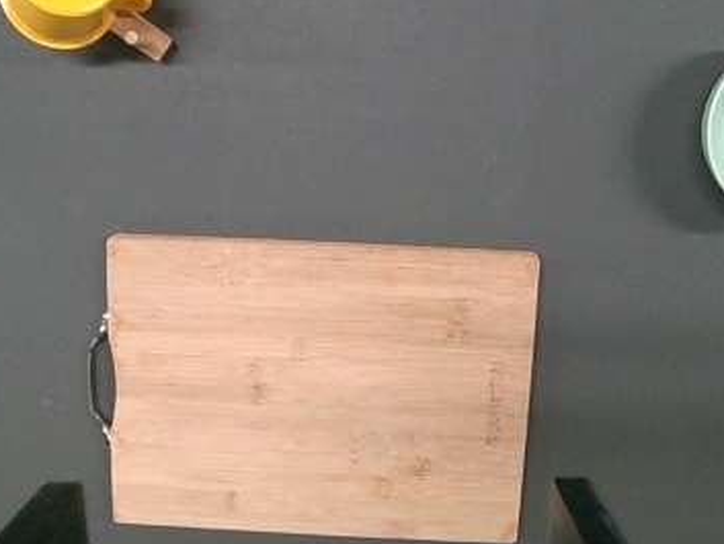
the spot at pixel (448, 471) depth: 64.0 cm
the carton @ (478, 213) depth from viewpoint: not in frame
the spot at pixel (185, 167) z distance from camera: 60.5 cm
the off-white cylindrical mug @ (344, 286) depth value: not in frame
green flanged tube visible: no
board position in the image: (320, 386)
